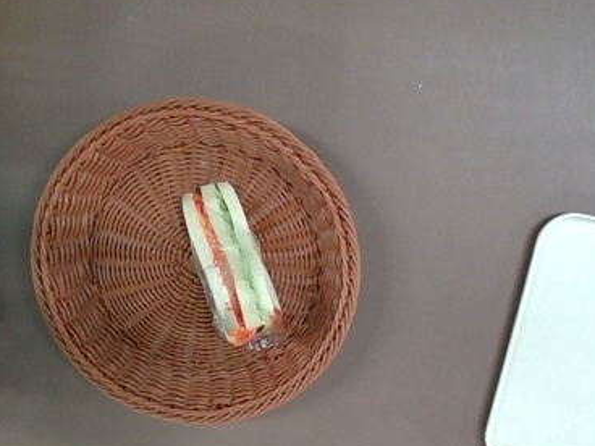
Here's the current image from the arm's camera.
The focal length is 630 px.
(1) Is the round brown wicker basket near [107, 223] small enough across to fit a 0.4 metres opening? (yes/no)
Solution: Yes
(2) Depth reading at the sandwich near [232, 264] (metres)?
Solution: Approx. 0.51 metres
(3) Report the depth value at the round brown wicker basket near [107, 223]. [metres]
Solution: Approx. 0.59 metres
